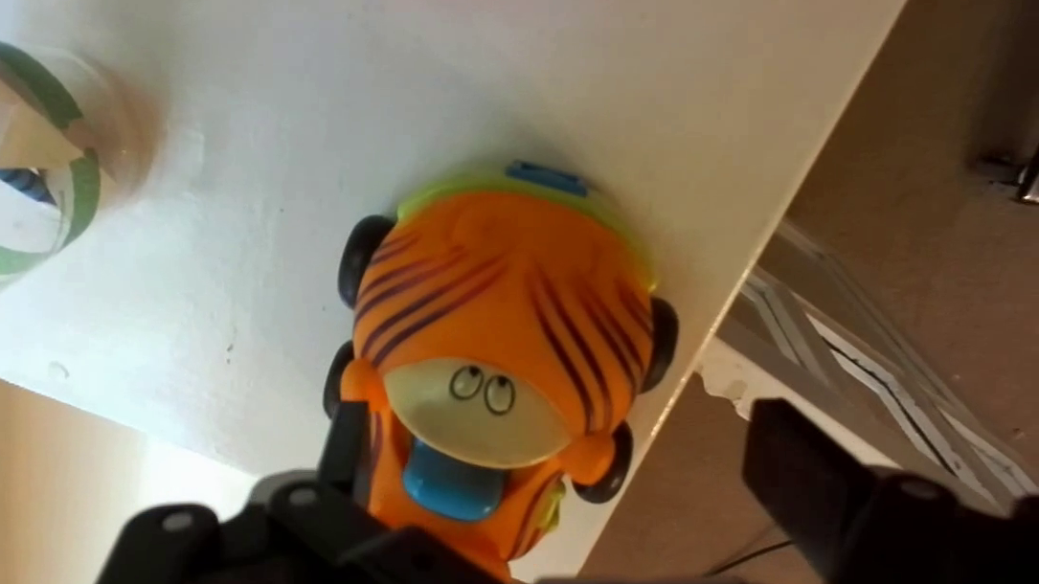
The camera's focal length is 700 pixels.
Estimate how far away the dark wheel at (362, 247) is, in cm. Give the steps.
True span ≈ 2.5 cm
Edge pixels: (340, 294), (378, 217)
Apparent span = √((378 - 340)² + (294 - 217)²) = 86 px
Depth = focal length · true span / apparent span = 700 · 2.5 / 86 = 20.3 cm
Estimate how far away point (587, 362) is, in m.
0.167
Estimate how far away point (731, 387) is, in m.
0.338
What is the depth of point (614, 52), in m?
0.187
